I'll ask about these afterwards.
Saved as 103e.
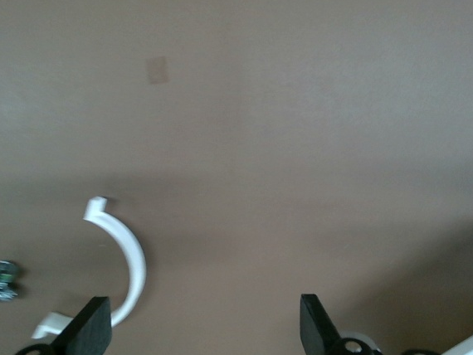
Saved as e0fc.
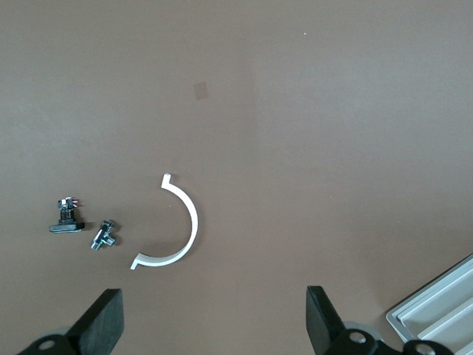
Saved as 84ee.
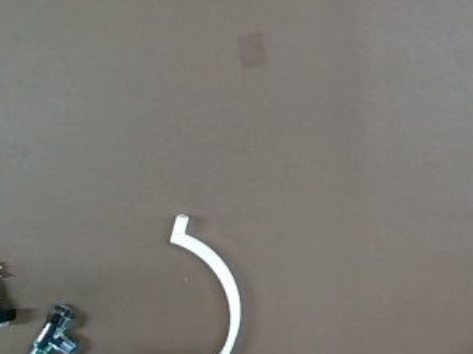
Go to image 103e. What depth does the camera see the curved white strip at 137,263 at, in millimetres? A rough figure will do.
396mm
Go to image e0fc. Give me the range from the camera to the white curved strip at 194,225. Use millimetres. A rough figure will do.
597mm
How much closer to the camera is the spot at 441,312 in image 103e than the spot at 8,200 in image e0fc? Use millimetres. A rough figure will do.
175mm
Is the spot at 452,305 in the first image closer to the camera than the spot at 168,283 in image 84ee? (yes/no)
Yes
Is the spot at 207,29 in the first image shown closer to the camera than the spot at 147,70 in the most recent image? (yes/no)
Yes
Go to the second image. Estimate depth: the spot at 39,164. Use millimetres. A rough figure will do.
594mm
